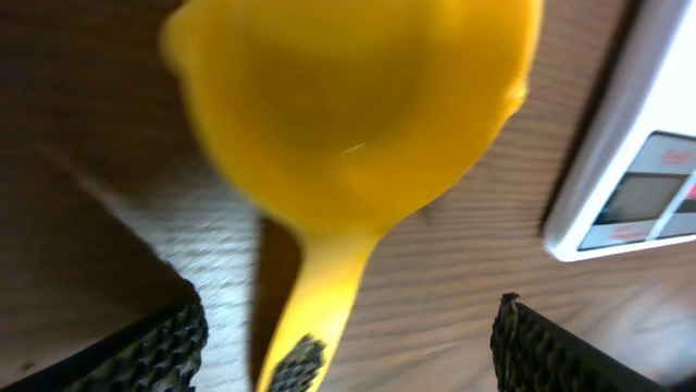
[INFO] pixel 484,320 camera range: 6.6 inches
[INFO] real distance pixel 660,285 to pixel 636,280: 2.0 inches
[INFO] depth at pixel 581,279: 7.9 inches
